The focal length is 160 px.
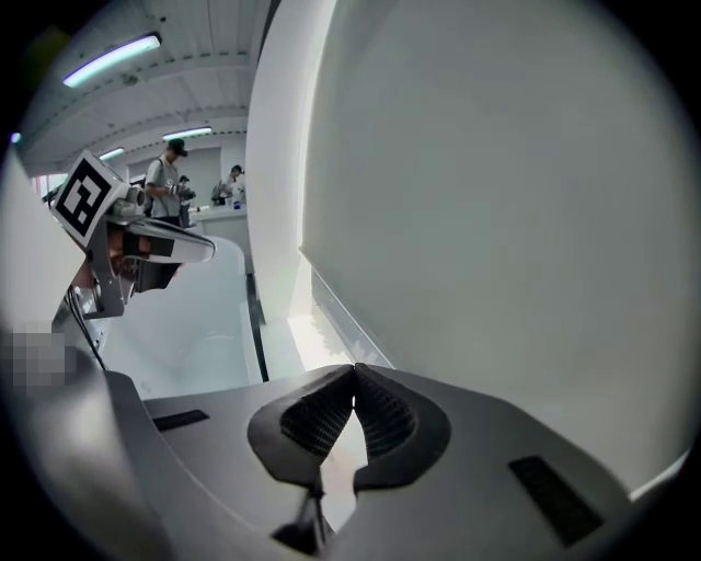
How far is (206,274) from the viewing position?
0.665 m

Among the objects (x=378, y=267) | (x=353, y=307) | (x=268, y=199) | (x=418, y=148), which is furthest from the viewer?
(x=268, y=199)

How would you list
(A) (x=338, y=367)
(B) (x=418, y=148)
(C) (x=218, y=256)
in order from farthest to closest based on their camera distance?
1. (C) (x=218, y=256)
2. (B) (x=418, y=148)
3. (A) (x=338, y=367)

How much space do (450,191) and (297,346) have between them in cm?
60.6

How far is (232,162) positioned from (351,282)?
5537 millimetres

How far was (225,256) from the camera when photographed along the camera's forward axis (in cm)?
77.0

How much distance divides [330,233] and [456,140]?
0.261 m

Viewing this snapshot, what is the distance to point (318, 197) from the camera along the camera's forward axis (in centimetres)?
36.9

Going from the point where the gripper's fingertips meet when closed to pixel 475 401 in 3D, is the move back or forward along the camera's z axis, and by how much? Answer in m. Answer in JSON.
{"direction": "back", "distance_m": 0.057}

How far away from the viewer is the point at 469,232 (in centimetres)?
11.2

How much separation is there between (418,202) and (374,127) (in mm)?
134

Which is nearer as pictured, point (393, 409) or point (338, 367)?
point (393, 409)

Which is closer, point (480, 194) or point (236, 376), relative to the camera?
point (480, 194)

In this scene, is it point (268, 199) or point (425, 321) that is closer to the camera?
point (425, 321)

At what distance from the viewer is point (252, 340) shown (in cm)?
42.6

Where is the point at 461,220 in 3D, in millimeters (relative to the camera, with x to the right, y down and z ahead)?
(88, -48, 116)

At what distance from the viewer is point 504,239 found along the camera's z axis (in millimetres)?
91

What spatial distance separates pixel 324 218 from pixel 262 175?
0.852ft

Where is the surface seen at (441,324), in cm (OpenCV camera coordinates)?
(8.2, 4.1, 13.9)

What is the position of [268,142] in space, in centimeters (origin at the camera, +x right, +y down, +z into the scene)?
(-23.1, -37.9, 35.0)

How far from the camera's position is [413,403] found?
0.058 meters

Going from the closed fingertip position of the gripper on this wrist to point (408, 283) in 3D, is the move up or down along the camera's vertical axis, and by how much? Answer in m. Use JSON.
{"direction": "up", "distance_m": 0.050}

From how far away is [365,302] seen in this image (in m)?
0.243

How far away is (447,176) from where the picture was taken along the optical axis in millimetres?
117

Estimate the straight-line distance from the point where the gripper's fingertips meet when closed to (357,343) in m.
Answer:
0.462

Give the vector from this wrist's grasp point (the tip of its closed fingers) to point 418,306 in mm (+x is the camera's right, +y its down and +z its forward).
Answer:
(74, -27, 54)

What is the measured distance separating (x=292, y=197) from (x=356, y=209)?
331mm
